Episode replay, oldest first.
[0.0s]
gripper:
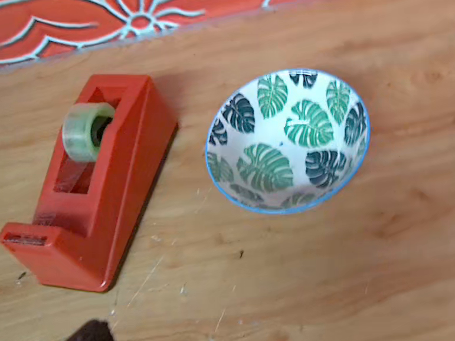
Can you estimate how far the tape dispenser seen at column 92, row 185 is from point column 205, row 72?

183 millimeters

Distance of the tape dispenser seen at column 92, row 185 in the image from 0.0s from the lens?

323 millimeters

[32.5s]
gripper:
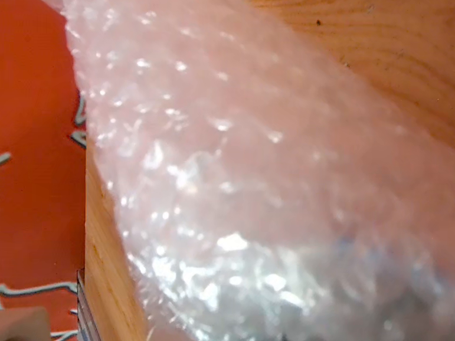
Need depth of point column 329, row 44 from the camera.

135 millimeters

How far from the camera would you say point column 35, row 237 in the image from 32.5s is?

566 millimeters

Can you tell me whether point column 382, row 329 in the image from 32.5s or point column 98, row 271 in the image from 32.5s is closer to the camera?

Point column 382, row 329 in the image from 32.5s

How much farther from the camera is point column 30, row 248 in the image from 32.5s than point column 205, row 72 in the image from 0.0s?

122 millimeters

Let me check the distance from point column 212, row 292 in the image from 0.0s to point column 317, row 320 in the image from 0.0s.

79 millimeters

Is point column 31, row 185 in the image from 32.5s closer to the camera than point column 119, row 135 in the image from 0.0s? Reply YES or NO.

NO

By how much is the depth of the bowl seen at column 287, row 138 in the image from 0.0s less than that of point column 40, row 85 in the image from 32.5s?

139 millimeters

